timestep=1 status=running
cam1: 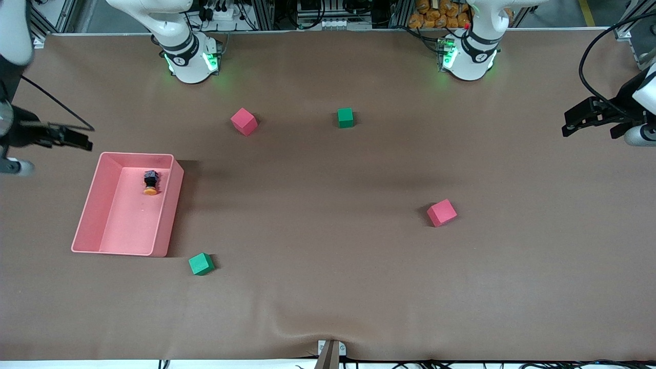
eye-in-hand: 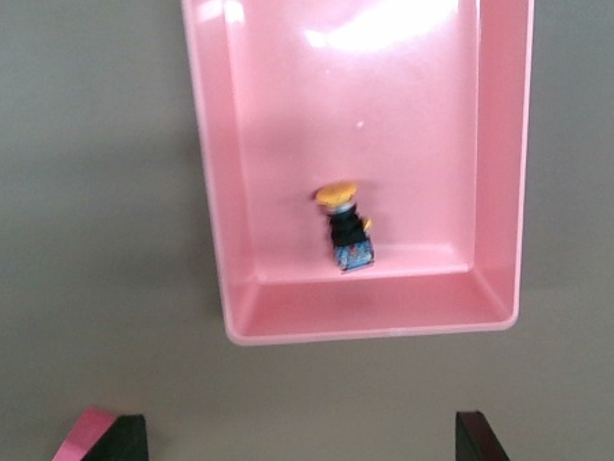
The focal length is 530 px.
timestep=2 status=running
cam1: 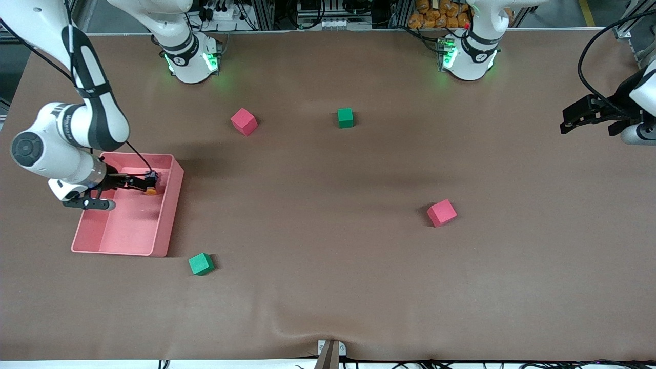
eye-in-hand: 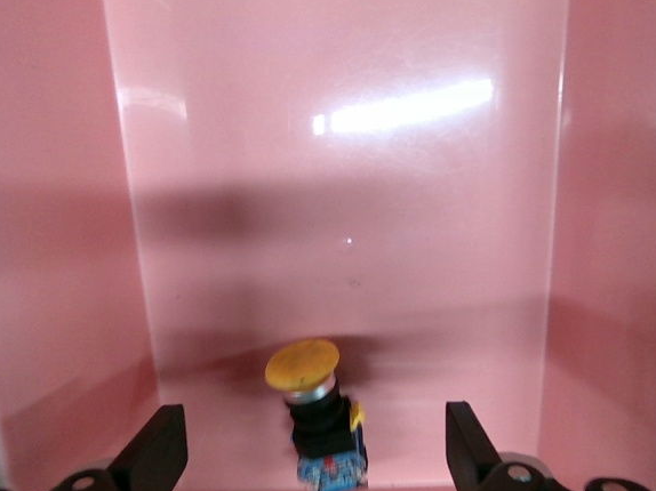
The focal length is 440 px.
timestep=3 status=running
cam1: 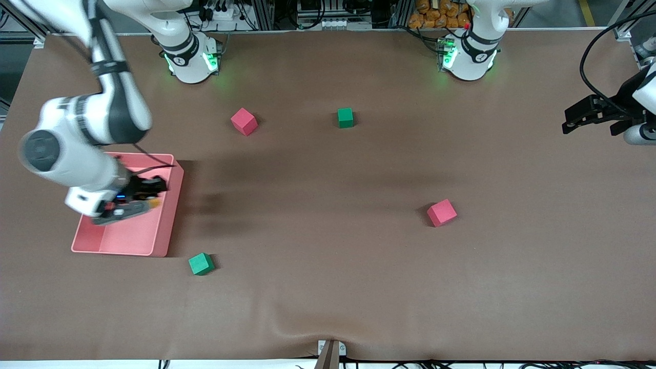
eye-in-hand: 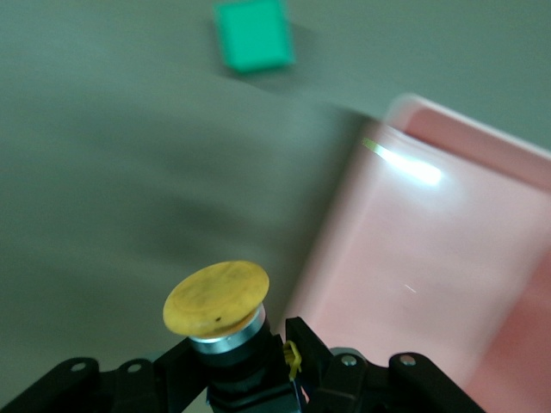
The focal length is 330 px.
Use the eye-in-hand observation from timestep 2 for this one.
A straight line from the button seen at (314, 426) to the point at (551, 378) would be 12.5cm long.
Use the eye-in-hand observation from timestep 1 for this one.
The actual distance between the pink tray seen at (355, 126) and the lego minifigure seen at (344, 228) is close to 9.4cm.
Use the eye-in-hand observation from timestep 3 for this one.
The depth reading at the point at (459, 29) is 30.3cm.
